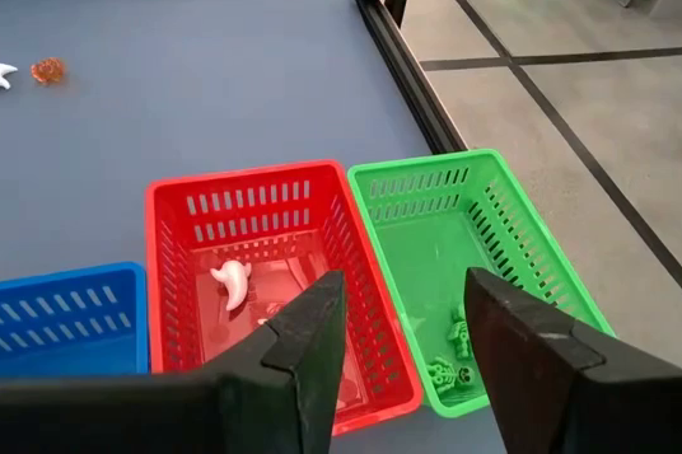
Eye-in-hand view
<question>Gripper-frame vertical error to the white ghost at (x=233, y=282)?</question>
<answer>2.6 inches down</answer>
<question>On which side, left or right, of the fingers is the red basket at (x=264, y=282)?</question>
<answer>left</answer>
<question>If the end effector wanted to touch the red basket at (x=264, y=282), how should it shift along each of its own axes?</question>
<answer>2.9 inches left, 2.9 inches down, 5.5 inches forward</answer>
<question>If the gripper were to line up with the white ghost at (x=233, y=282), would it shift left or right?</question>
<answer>left</answer>
